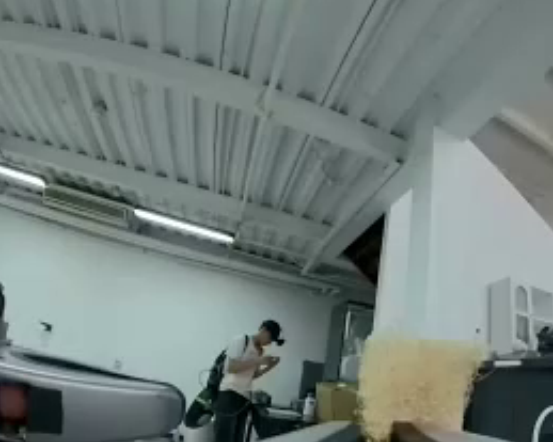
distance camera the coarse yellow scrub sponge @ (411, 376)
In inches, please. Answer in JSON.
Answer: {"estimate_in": 3.6}
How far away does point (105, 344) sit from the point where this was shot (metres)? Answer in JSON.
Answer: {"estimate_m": 4.102}
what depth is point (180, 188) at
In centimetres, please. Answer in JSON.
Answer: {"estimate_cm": 366.8}
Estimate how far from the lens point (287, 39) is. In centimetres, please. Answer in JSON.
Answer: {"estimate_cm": 172.9}
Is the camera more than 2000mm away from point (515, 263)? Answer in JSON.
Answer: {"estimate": true}
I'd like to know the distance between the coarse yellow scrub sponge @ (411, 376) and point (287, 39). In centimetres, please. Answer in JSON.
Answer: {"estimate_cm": 194.6}
